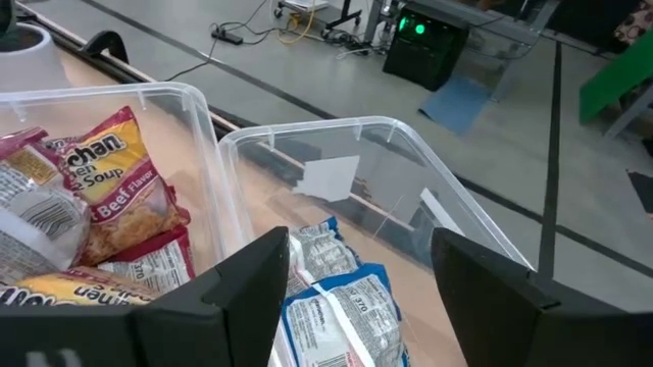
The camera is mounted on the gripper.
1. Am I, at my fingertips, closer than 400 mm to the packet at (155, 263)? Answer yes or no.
Yes.
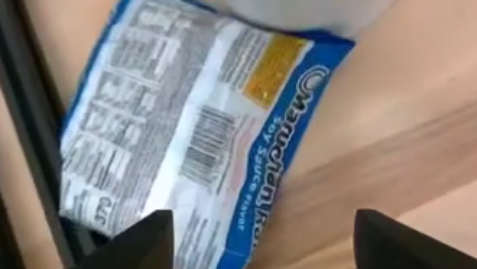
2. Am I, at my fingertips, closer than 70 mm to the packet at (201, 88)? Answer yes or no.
No.
